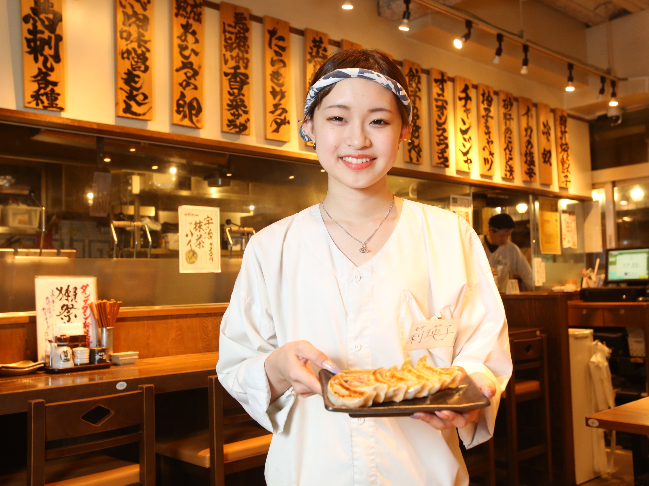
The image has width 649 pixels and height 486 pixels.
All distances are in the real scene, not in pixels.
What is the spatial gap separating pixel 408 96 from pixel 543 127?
4849 millimetres

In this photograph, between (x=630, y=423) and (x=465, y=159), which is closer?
(x=630, y=423)

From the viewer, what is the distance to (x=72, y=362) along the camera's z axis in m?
2.65

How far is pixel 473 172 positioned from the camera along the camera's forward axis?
4.91 metres

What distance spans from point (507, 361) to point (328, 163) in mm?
522

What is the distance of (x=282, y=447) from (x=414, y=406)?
13.6 inches

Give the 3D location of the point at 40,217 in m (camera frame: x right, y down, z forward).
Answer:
(-1.42, -0.13, 2.89)

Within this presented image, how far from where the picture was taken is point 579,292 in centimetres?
551

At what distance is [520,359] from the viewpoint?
127 inches

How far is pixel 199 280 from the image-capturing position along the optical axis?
133 inches

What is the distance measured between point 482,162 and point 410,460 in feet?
13.8

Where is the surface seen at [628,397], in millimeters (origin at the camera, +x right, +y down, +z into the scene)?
(2611, 1327, 4890)

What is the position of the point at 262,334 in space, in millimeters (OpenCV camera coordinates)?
(-129, 191, 1198)

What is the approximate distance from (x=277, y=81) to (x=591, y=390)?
288cm

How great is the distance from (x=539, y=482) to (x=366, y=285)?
2.97m

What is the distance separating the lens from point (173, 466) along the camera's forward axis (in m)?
2.74

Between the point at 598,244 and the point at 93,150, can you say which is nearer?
the point at 93,150

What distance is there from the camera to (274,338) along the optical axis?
1213mm

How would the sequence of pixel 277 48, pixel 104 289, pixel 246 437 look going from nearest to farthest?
pixel 246 437 < pixel 104 289 < pixel 277 48

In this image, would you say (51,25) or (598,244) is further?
(598,244)

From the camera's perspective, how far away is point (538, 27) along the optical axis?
5.35 m

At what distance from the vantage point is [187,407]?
10.5 feet

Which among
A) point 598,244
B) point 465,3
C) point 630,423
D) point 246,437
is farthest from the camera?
point 598,244
